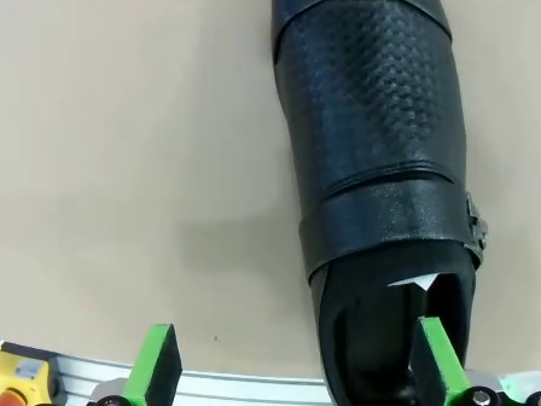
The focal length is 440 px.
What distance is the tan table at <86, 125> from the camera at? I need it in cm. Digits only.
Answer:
22.7
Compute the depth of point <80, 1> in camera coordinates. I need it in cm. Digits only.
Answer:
20.5
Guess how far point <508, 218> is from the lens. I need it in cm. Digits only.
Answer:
23.5
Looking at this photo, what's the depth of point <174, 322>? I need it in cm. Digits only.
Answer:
26.5
